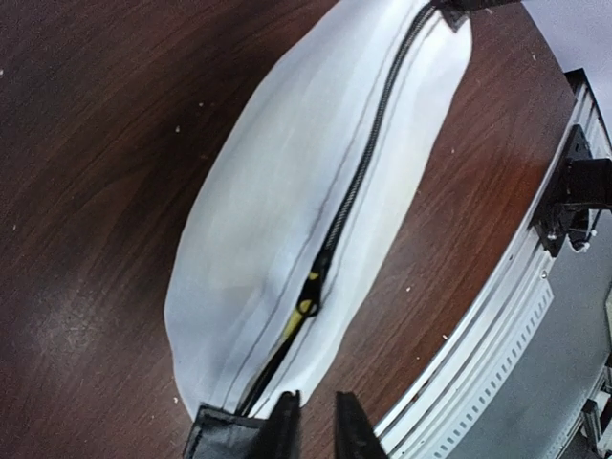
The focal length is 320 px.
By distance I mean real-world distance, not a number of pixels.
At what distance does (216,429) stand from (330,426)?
166 mm

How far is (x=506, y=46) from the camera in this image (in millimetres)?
281

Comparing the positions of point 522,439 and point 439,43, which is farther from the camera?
point 522,439

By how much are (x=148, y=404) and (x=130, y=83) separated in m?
0.216

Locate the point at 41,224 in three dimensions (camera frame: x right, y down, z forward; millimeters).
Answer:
(-174, -9, 155)

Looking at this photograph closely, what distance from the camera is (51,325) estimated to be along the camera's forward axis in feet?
0.524

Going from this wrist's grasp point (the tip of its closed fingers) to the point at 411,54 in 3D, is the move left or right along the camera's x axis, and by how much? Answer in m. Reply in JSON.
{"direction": "right", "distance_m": 0.034}

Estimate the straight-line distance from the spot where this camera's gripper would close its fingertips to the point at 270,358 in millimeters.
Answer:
23

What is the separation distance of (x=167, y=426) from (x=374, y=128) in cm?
23.3

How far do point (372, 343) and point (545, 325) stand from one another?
0.879ft

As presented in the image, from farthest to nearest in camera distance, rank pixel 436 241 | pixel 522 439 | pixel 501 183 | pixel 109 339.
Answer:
pixel 522 439
pixel 501 183
pixel 436 241
pixel 109 339

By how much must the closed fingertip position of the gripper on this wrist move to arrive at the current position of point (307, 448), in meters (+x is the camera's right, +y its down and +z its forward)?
(-0.007, 0.122, 0.137)

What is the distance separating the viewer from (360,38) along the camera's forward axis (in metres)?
0.097

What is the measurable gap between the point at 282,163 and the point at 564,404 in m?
0.620

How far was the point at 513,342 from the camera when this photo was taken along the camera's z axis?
1.003 feet

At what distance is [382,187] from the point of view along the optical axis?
108mm

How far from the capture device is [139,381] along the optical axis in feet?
0.600

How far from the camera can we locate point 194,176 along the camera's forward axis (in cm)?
18.8

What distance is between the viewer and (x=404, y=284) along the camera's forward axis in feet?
0.810

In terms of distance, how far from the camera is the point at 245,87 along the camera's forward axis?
19.4 cm

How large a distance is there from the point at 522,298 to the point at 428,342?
0.141 metres

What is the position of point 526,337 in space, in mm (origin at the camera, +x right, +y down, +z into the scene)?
(253, 117, 315)

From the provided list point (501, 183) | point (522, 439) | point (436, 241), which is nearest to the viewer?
point (436, 241)

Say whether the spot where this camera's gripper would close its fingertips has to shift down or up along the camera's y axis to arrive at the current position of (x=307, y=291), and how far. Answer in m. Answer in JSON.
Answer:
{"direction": "up", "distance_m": 0.036}

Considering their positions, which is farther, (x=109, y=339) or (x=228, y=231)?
(x=109, y=339)

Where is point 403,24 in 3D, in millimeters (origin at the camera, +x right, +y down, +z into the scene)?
(32, -77, 95)

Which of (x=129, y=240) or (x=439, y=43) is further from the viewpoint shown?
(x=129, y=240)
